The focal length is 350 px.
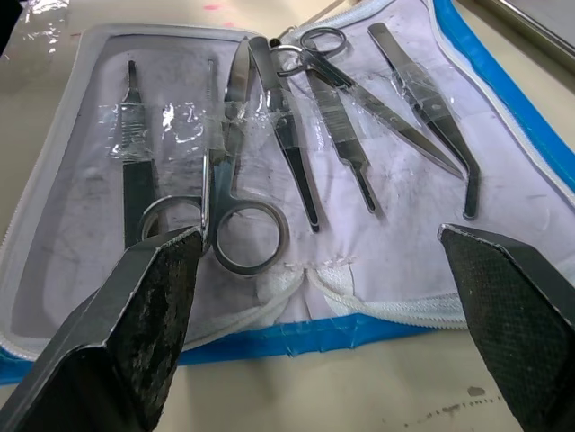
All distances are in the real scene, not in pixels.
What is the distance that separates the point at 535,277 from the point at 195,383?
7.6 cm

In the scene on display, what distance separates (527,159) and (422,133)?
3.6 cm

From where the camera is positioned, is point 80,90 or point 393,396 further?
point 80,90

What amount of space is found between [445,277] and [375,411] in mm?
39

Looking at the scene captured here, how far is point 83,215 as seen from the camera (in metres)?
0.108

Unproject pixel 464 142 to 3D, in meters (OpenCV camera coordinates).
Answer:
(0.063, -0.025, 0.125)

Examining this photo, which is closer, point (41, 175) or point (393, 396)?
point (393, 396)

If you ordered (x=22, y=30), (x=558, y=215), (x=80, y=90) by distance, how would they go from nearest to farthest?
(x=558, y=215), (x=80, y=90), (x=22, y=30)

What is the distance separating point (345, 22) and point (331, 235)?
0.425 feet

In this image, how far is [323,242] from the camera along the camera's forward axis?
10.7 cm

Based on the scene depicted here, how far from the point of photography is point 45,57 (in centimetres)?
16.6

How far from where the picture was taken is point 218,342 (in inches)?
3.57

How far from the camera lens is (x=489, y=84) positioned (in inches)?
5.76

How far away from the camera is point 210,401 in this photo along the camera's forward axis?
8.2cm

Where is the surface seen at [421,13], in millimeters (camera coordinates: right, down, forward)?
(72, -106, 186)

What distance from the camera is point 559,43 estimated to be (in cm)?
16.7

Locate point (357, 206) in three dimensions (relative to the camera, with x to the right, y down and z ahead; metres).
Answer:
(0.022, -0.002, 0.113)

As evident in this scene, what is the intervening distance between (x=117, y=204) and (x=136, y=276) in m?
0.055

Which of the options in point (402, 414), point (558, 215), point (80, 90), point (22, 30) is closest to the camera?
point (402, 414)

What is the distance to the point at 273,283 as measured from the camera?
9.9 centimetres

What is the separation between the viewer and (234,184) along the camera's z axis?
116 millimetres

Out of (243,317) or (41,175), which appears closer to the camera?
(243,317)
